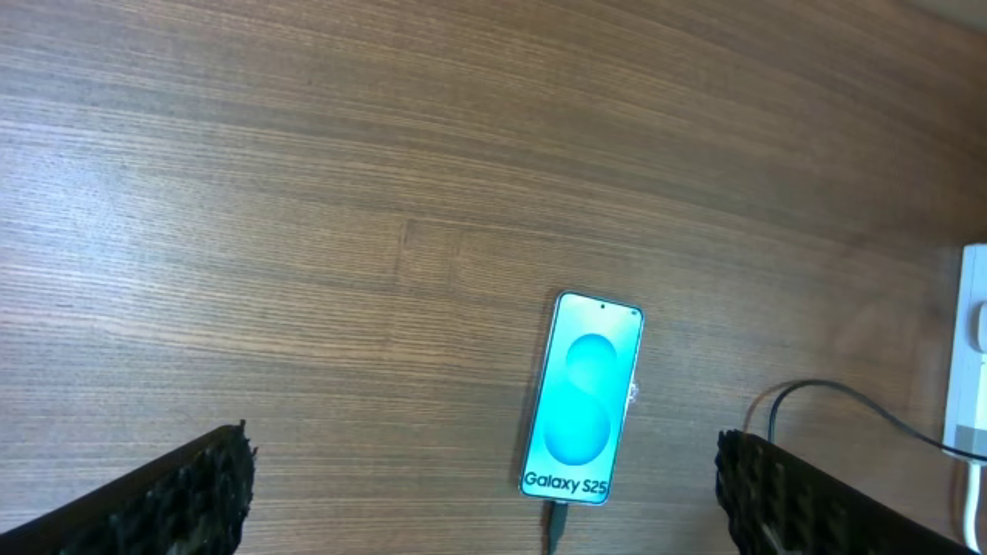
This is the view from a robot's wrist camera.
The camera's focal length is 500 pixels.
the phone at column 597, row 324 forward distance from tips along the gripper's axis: 24 centimetres
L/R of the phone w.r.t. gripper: right
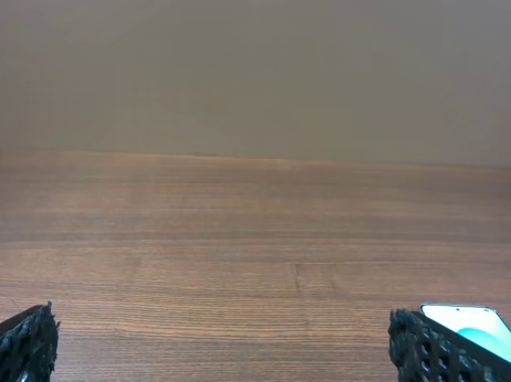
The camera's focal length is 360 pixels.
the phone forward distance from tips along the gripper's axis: 17 centimetres
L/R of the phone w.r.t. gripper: right
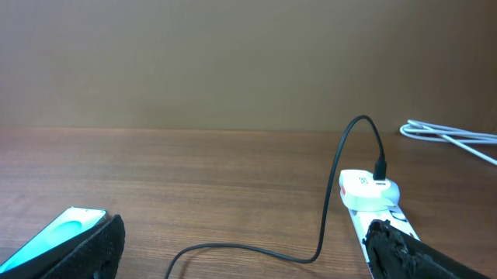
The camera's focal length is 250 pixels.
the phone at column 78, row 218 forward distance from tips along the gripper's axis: 20 centimetres
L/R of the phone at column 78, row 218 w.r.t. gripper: left
